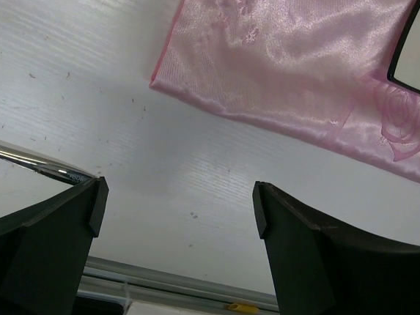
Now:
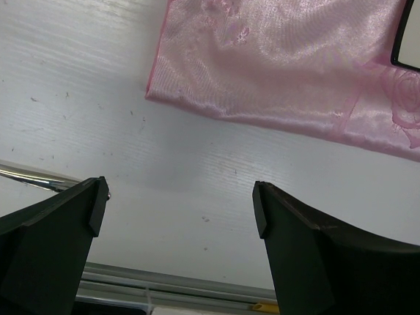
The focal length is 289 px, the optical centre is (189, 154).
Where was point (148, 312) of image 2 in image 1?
[125, 306]
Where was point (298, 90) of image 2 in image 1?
[299, 95]
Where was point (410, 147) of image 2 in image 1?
[394, 160]
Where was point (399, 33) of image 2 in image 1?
[397, 51]
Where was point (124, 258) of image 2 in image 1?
[107, 249]
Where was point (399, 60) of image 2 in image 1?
[395, 76]
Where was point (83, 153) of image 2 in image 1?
[77, 137]
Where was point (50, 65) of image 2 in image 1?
[54, 42]
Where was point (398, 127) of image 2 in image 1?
[385, 140]
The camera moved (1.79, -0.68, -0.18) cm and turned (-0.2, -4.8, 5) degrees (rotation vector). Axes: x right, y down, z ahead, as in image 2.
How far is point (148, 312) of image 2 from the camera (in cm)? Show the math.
In image 1: (125, 306)
Lens distortion: small
Corrected for the turn = (125, 306) rotated by (0.2, 4.8, -5) degrees = (163, 307)
Disparity in x = 163 - 148 = 15 px
Pixels from centre = 163 - 189 = -26 px
Depth = (focal length * move right - pixels from centre * move ahead) / disparity = (289 * 1.79 - (-26) * (-0.18)) / 15 = (517.31 - 4.68) / 15 = 512.63 / 15 = 34.2 cm
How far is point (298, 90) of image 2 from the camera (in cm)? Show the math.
In image 1: (299, 95)
Lens distortion: small
Corrected for the turn = (299, 95) rotated by (0.2, 4.8, -5) degrees = (322, 81)
Disparity in x = 322 - 298 = 24 px
Pixels from centre = 322 - 189 = 133 px
Depth = (focal length * move right - pixels from centre * move ahead) / disparity = (289 * 1.79 - 133 * (-0.18)) / 24 = (517.31 - (-23.94)) / 24 = 541.25 / 24 = 22.6 cm
